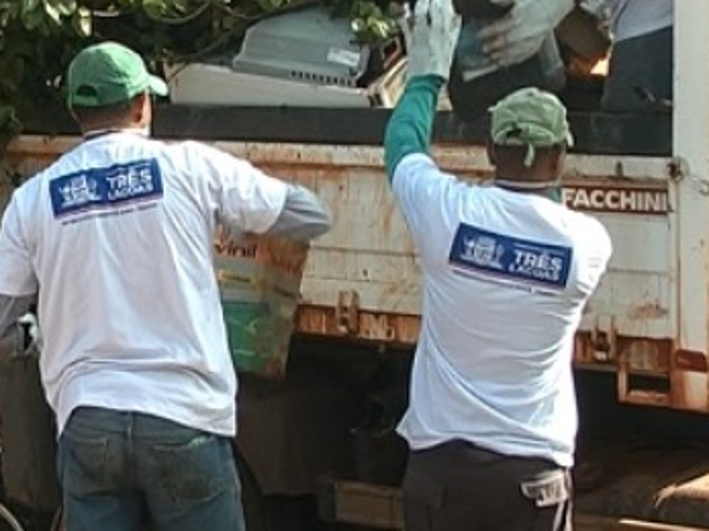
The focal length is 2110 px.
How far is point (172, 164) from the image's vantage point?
15.6 ft

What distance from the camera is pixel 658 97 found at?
546 centimetres

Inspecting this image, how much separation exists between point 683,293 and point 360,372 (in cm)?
148

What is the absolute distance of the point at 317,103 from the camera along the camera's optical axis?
244 inches

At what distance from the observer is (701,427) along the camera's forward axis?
6.02m

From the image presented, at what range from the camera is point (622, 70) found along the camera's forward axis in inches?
219

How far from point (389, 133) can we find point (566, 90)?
94cm

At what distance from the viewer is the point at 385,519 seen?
237 inches

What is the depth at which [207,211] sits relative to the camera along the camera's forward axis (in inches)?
188

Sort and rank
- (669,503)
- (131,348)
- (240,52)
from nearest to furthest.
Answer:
(131,348) < (669,503) < (240,52)

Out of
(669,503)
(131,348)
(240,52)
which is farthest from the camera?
(240,52)

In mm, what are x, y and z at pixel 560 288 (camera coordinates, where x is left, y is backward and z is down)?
(-467, -4810, 53)

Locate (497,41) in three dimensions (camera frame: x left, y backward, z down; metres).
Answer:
(-0.38, -5.60, -0.59)

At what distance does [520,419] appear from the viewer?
4847 millimetres

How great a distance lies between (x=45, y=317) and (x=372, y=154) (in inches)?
53.4

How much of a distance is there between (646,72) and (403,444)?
1.36m

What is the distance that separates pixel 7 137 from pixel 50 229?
1.97m

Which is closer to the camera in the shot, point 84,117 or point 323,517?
point 84,117

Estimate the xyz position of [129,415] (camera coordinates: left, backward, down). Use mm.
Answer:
(497, -4647, 332)

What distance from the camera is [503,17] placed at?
18.4 ft

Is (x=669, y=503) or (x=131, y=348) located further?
(x=669, y=503)

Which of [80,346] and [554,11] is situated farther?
[554,11]

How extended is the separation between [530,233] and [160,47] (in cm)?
236
